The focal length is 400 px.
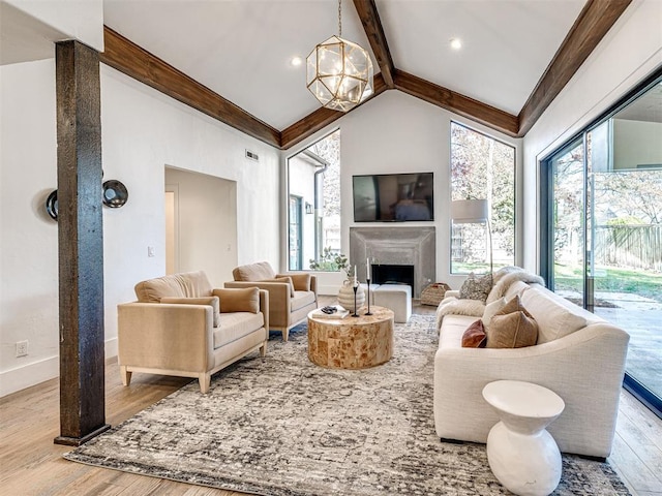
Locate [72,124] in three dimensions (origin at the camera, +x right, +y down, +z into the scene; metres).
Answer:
(-1.50, -0.72, 2.32)

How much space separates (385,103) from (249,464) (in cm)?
710

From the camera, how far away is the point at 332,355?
3609mm

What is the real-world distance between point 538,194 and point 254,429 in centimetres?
533

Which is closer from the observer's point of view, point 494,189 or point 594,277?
point 594,277

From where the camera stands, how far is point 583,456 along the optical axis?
85.0 inches

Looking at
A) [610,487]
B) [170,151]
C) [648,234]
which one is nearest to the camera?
[610,487]

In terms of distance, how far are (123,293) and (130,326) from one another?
1.29m

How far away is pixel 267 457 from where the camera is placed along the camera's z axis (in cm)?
216

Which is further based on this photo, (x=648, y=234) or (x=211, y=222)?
(x=211, y=222)

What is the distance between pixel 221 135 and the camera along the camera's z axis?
6223mm

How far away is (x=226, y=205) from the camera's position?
668cm

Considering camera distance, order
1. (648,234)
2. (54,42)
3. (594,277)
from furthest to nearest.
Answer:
(594,277) > (648,234) > (54,42)

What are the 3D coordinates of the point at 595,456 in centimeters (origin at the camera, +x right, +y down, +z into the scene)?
(141, 111, 213)

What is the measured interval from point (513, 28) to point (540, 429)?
4161 mm

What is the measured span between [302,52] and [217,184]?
2506mm

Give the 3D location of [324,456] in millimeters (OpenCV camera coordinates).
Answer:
(-37, 1134, 2174)

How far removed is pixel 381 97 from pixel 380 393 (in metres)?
6.28

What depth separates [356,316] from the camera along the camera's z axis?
12.7ft

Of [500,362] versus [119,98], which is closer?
[500,362]

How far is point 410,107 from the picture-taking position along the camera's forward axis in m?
7.68

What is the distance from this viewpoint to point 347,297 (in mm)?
3973

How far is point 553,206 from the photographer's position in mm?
5535
